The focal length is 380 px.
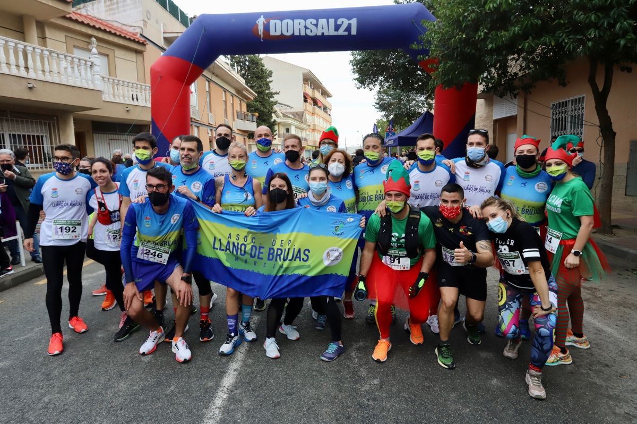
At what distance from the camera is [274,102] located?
4147cm

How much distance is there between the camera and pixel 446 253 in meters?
3.57

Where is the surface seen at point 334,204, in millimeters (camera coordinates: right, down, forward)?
(175, -78, 4160)

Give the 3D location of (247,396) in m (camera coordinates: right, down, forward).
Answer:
(-0.56, 1.45, 3.03)

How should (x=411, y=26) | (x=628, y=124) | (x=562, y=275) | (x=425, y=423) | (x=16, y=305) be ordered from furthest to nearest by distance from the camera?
(x=628, y=124) → (x=411, y=26) → (x=16, y=305) → (x=562, y=275) → (x=425, y=423)

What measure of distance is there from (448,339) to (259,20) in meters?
7.74

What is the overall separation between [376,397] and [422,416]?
38 centimetres

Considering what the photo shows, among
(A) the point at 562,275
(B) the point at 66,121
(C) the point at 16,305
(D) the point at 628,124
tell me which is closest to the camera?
(A) the point at 562,275

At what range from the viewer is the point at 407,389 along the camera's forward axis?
3.10 metres

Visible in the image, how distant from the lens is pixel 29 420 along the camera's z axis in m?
2.75

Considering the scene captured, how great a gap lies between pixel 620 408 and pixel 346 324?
2.47 m

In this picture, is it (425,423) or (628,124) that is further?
(628,124)

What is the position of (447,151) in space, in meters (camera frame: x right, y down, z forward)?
(3.10, -1.44, 9.21)

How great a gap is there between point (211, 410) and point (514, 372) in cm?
253

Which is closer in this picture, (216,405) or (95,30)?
(216,405)

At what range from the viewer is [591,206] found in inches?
133

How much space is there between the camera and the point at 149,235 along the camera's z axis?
145 inches

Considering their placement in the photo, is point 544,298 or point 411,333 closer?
point 544,298

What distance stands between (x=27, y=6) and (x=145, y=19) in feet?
24.1

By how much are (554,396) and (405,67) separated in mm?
13585

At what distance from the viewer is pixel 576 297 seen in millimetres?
3580

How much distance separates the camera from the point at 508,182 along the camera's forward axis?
13.6 feet

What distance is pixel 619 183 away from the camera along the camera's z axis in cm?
1083
